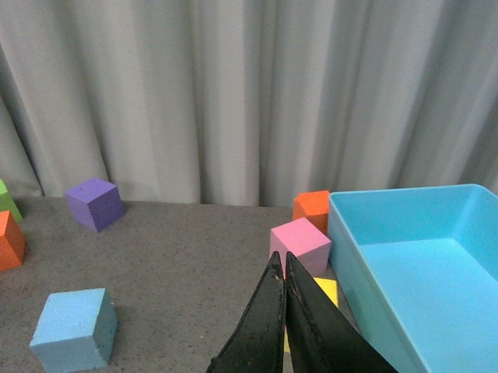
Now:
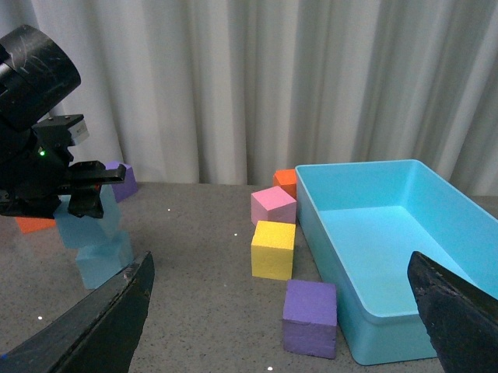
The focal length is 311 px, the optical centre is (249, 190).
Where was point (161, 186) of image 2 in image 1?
[154, 207]
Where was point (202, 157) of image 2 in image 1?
[204, 171]
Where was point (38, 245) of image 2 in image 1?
out of view
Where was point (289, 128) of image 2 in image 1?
[315, 139]
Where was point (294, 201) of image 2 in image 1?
[328, 241]
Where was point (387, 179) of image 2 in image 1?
[439, 207]
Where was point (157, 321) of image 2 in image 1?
out of view
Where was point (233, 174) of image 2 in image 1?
[243, 193]
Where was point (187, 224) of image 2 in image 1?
[188, 264]
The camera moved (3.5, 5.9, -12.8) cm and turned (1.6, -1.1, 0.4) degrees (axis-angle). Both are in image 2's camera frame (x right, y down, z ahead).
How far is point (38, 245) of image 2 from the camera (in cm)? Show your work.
Match in image 1: out of view, so can't triangulate
Depth by eye ≈ 52.7 cm
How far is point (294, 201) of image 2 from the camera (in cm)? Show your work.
Match in image 1: (328, 241)
Lens distortion: small
With the camera's turn undone = (328, 241) rotated by (-1.6, 1.1, -0.4) degrees = (335, 250)
Disparity in y = 250 − 201 = 49 px
Pixels from centre = 250 − 190 = 60 px
Depth = (focal length × move down − pixels from centre × move ahead) / disparity = (311 × 5.9 − 60 × (-12.8)) / 49 = (1834.9 − (-768)) / 49 = 2602.9 / 49 = 53.1 cm
